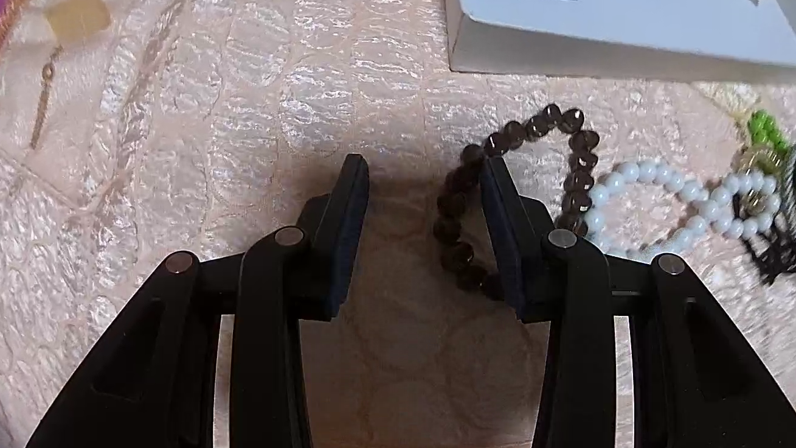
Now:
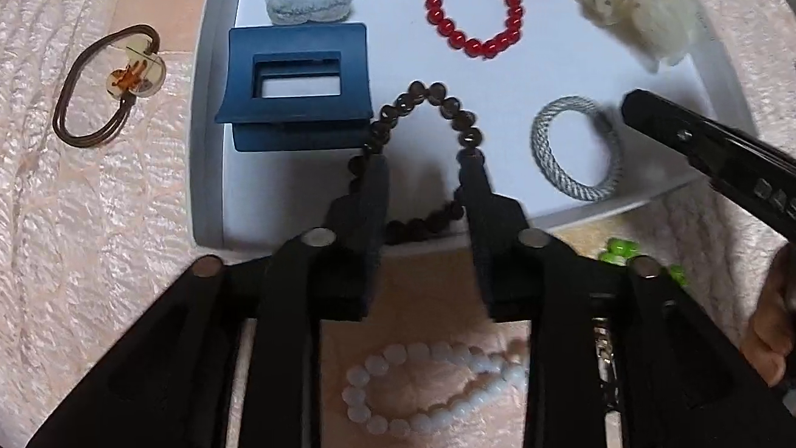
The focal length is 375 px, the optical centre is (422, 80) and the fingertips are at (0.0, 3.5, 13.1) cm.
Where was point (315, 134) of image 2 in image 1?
out of view
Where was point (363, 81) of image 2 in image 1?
out of view
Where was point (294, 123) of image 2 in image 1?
out of view
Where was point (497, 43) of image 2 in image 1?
out of view
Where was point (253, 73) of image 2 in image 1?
out of view
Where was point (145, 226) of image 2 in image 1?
[356, 46]
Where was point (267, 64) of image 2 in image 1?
out of view
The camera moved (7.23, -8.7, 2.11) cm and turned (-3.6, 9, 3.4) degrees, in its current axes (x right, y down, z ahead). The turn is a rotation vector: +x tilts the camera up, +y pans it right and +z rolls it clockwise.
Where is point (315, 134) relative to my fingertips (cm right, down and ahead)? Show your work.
In image 1: out of view, so can't triangulate
Estimated depth ~ 15.6 cm
Right of the camera ~ -4.6 cm
Down from the camera ~ 2.4 cm
Offset = (right, down, depth) - fingertips = (-4.6, 2.4, 15.6) - (0.0, 3.5, 13.1) = (-4.6, -1.1, 2.5) cm
Is that point where the fingertips would close? no
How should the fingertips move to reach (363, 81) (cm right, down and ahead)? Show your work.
In image 1: out of view, so can't triangulate
Estimated depth ~ 15.7 cm
Right of the camera = (x - centre x) * depth / focal length = (363 - 422) * 15.7 / 375 = -2.5 cm
Down from the camera = (y - centre y) * depth / focal length = (81 - 80) * 15.7 / 375 = 0.0 cm
Offset = (right, down, depth) - fingertips = (-2.5, 0.0, 15.7) - (0.0, 3.5, 13.1) = (-2.5, -3.5, 2.6) cm
Is that point where the fingertips would close? no
